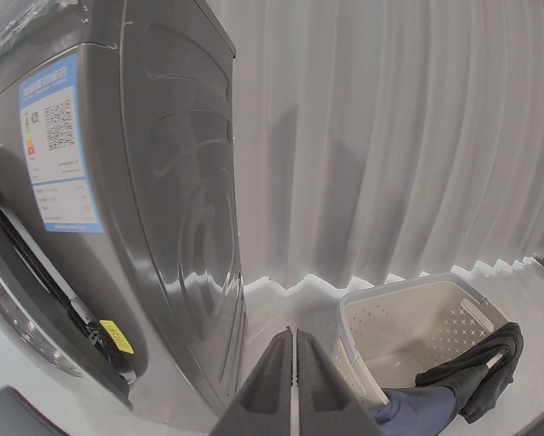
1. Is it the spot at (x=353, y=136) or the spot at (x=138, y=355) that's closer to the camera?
spot at (x=138, y=355)
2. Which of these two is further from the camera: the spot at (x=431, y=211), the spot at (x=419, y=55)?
spot at (x=431, y=211)
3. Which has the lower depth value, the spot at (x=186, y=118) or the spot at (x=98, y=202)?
spot at (x=98, y=202)
